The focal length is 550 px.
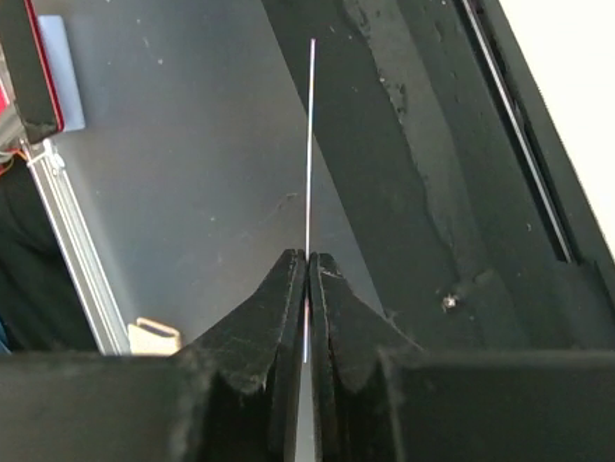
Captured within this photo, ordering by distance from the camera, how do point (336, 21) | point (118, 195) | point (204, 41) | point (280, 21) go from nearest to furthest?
point (336, 21)
point (280, 21)
point (204, 41)
point (118, 195)

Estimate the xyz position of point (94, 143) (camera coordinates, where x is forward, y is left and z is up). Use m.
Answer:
(0.596, 0.232, 0.095)

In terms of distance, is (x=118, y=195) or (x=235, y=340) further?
(x=118, y=195)

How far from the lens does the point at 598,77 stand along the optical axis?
0.907ft

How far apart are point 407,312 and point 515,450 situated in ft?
1.217

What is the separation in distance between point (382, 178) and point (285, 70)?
11.0 cm

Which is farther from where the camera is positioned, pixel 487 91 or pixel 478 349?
pixel 478 349

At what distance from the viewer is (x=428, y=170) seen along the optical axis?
35.2 centimetres

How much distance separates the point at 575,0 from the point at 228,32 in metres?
0.257

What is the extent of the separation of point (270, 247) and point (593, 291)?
0.815 ft

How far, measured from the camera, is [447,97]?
0.331 meters

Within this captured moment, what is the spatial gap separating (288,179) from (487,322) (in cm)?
18.0

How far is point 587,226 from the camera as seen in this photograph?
0.303 meters

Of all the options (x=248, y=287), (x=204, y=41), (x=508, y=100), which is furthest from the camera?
(x=248, y=287)

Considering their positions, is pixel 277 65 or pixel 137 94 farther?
pixel 137 94

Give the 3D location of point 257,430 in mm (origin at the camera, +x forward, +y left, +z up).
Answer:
(52, 4, -18)

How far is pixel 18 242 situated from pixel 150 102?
51.5cm

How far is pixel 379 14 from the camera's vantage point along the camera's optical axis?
34.3 centimetres

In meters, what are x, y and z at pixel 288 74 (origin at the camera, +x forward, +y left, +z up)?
(0.402, 0.014, 0.116)

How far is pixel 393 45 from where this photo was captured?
1.126 ft

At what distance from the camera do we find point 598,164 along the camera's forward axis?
0.288 meters

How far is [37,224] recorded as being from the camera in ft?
2.796

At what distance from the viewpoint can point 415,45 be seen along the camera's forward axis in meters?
0.334
